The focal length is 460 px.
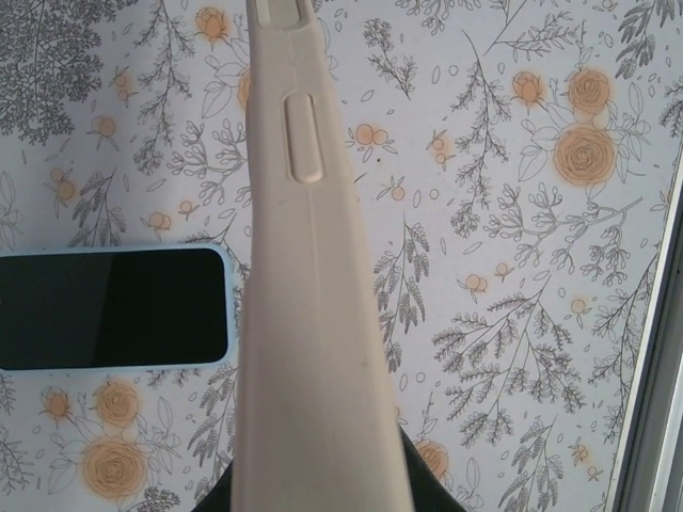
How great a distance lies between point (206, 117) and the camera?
0.285 metres

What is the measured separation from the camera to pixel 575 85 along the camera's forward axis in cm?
29.9

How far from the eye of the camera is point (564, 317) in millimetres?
302

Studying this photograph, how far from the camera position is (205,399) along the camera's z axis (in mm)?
289

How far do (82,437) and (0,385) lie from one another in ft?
0.203

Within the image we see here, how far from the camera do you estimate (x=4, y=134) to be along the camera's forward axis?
277mm

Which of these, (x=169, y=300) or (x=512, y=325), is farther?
(x=512, y=325)

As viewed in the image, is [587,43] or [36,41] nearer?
[36,41]

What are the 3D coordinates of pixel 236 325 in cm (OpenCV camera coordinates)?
(-6.7, 4.4, 28.8)

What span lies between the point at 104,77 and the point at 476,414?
0.318 m

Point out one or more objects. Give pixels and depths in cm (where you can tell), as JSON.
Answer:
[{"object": "phone", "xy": [108, 307], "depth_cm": 27.2}, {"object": "beige case", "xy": [313, 321]}]

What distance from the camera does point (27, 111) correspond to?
27.8 cm

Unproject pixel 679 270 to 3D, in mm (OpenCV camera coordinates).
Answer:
(218, 9, 307)

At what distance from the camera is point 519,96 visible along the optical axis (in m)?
0.297

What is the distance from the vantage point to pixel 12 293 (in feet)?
0.880

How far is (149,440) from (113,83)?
0.742 feet

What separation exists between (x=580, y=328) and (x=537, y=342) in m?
0.029
